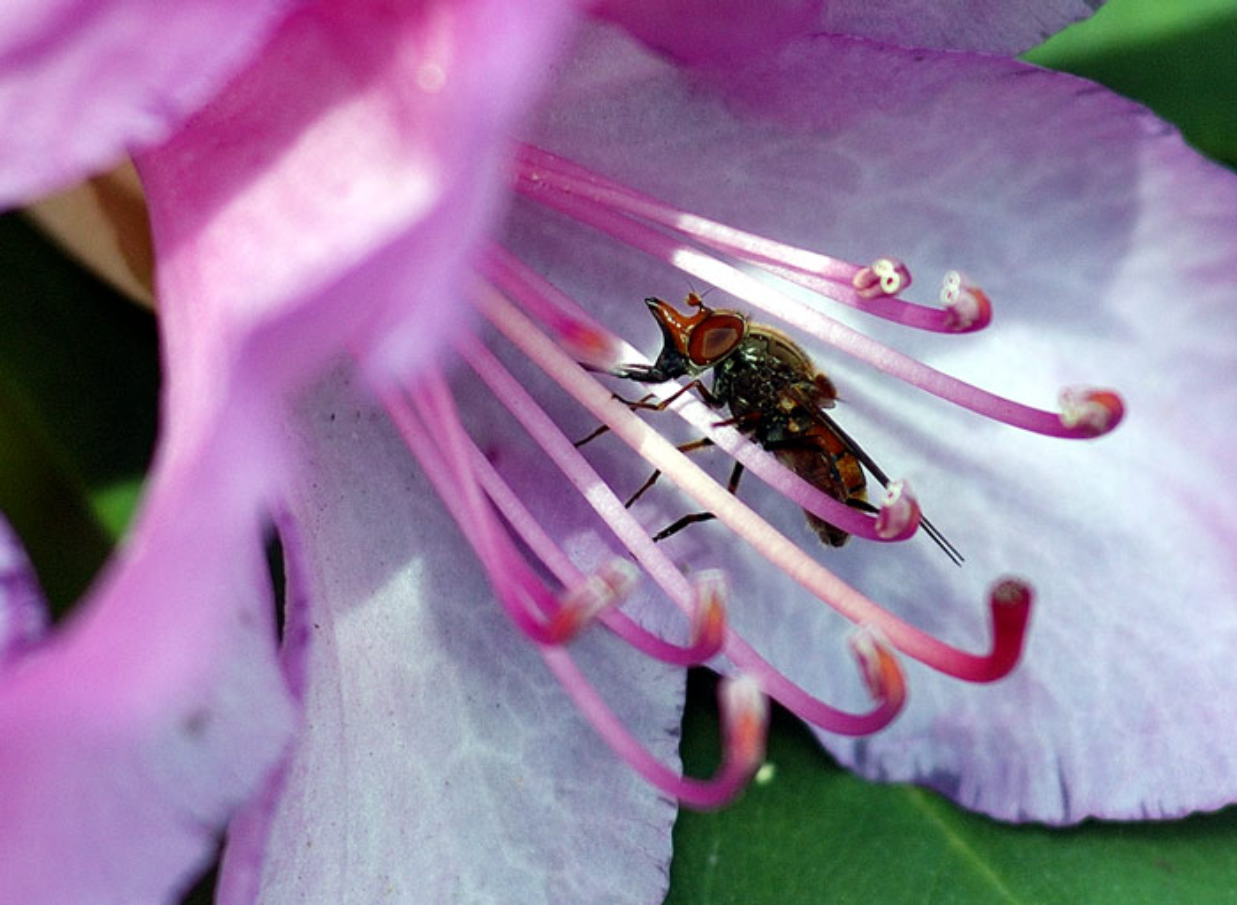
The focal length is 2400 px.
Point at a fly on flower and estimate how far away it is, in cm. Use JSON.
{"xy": [766, 405], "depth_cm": 6.9}
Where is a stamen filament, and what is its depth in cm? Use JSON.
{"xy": [813, 317], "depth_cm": 6.7}
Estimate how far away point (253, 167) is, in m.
0.056
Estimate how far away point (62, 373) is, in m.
0.081
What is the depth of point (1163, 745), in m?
0.069
